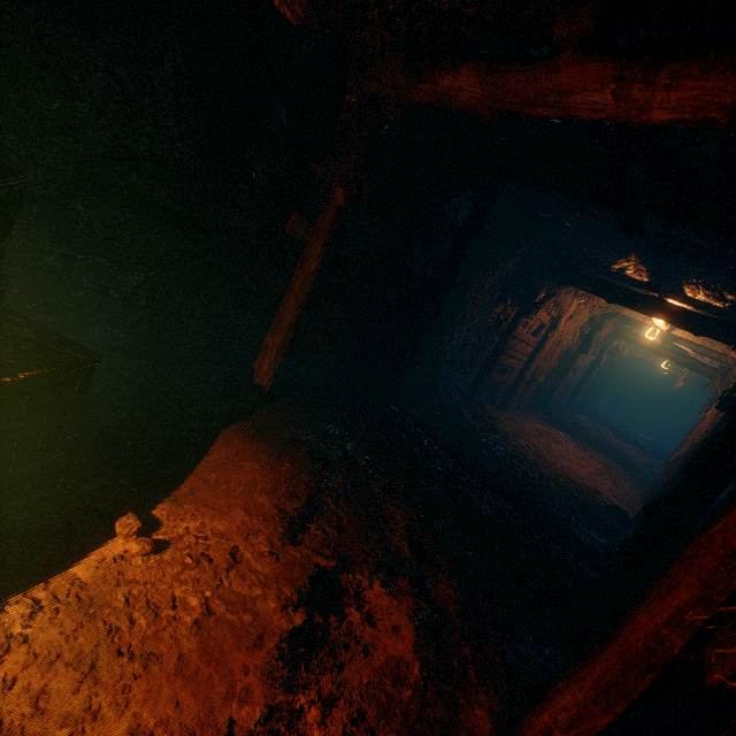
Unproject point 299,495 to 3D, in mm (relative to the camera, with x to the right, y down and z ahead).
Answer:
(-654, 1215, 3518)

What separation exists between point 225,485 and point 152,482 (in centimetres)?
58

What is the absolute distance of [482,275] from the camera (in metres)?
7.48

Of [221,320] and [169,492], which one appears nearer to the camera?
[169,492]

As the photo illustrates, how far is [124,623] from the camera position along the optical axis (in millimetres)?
2074

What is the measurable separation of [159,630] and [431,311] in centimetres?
529

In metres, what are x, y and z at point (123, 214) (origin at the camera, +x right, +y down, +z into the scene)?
(-2.35, -1.48, 3.54)

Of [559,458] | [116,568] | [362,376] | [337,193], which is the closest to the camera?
[116,568]

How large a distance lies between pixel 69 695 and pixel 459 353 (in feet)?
27.9

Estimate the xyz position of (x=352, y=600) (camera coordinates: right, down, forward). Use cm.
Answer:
(-12, 174, 275)

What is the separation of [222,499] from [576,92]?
391 cm

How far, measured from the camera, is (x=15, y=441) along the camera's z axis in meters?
2.17

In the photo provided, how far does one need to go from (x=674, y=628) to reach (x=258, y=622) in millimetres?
2360

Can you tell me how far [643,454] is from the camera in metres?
16.1

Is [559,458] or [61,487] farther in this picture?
[559,458]

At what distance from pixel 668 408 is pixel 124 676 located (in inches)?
1369

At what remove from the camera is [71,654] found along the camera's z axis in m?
1.80

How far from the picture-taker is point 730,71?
175 cm

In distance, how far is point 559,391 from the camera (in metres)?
16.7

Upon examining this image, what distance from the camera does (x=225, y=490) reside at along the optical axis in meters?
3.29

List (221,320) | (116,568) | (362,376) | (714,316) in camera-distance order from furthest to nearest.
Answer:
(714,316) > (362,376) > (221,320) > (116,568)

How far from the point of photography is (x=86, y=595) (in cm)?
209

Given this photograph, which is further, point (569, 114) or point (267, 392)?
point (267, 392)
